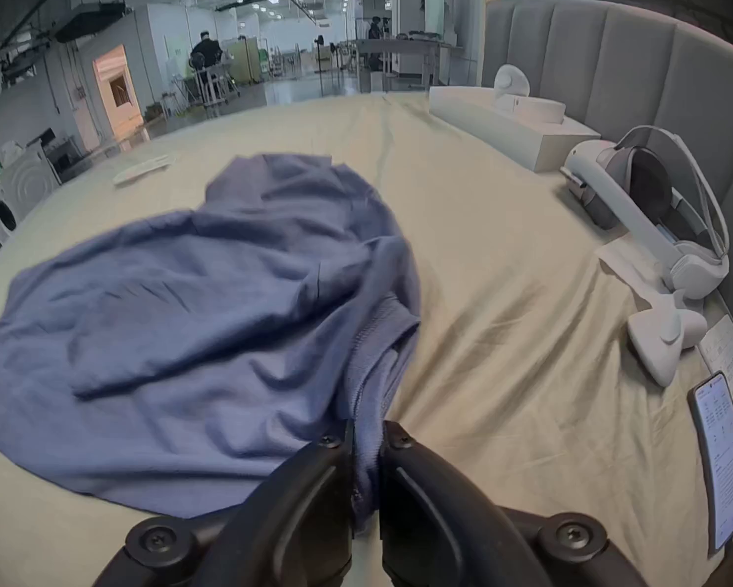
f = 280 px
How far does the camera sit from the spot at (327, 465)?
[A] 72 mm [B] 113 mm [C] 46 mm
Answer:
[A] 72 mm
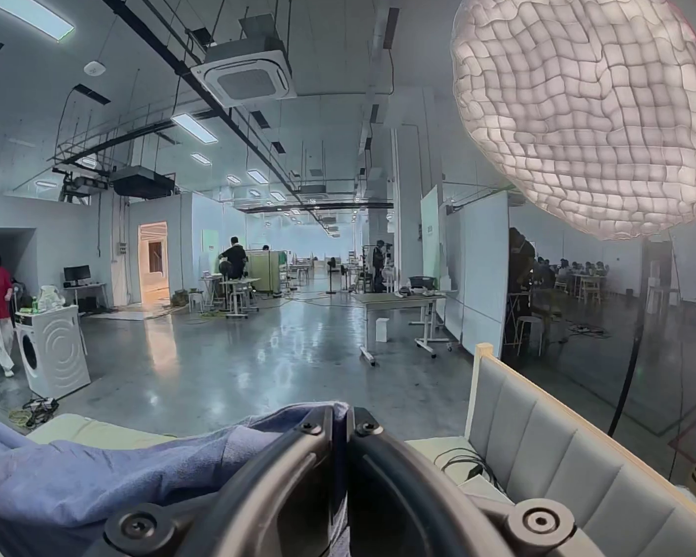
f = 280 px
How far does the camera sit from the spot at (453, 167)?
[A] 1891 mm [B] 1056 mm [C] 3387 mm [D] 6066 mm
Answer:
[D] 6066 mm
